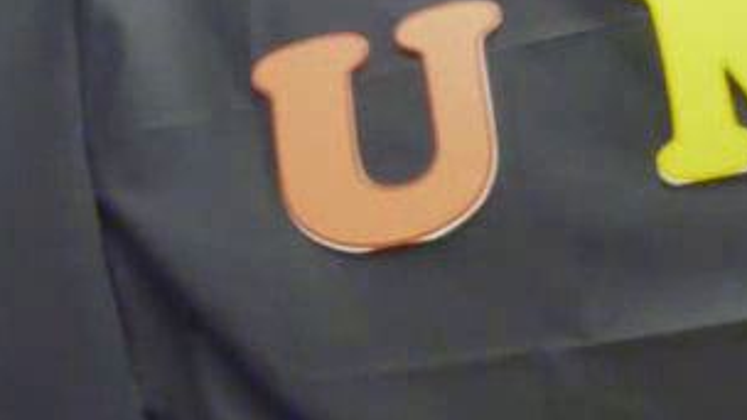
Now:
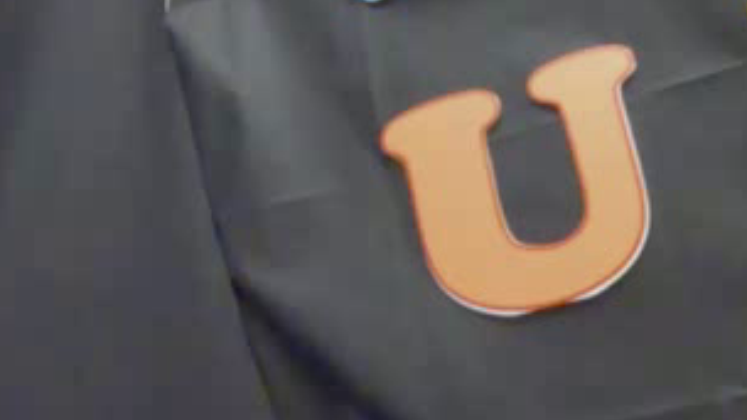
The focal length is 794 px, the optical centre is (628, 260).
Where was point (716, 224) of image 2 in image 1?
[559, 178]
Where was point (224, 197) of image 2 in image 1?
[99, 125]
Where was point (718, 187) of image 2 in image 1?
[565, 143]
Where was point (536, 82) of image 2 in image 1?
[404, 29]
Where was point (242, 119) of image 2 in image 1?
[124, 50]
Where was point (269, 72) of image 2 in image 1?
[156, 7]
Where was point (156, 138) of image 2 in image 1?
[43, 64]
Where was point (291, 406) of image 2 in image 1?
[140, 332]
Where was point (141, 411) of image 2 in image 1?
[0, 326]
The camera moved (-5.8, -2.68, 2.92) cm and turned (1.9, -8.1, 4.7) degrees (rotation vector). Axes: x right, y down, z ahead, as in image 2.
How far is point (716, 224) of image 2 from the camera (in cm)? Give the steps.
Match in image 1: (559, 178)
Lens distortion: too large to triangulate
Depth by eye ≈ 83.6 cm
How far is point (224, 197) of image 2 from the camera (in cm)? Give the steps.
Match in image 1: (99, 125)
Lens distortion: too large to triangulate
Depth by eye ≈ 86.9 cm
